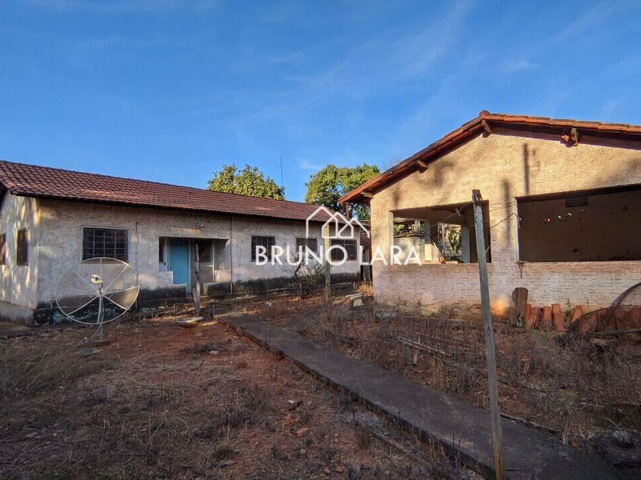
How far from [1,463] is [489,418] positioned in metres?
4.21

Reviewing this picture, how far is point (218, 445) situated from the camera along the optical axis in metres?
3.29

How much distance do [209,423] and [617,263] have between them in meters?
6.98

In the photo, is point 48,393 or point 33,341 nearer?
point 48,393

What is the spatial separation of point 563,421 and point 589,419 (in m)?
0.30

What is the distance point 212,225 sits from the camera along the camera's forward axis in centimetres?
1269

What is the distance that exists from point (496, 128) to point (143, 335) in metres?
8.75

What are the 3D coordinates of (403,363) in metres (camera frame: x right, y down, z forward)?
(1.15, 1.70, 5.07)

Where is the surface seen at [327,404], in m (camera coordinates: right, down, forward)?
(0.09, 1.87, 4.24)

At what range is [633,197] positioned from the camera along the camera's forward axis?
9.39 m

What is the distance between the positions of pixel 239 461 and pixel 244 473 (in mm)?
199

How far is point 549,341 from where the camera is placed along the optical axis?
18.2 feet

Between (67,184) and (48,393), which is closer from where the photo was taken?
(48,393)

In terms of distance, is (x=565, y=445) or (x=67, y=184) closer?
(x=565, y=445)

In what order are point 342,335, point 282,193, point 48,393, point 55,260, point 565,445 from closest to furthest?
point 565,445 < point 48,393 < point 342,335 < point 55,260 < point 282,193

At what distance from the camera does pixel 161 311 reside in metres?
10.8

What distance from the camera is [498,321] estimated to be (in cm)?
736

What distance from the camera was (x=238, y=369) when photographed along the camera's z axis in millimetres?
5587

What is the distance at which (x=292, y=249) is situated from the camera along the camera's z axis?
598 inches

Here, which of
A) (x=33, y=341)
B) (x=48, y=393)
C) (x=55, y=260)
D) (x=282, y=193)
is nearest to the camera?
(x=48, y=393)

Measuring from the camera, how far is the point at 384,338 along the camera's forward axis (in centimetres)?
624

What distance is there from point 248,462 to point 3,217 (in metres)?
12.8

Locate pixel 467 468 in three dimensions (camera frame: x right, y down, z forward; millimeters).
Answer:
(1119, 1738, 2775)
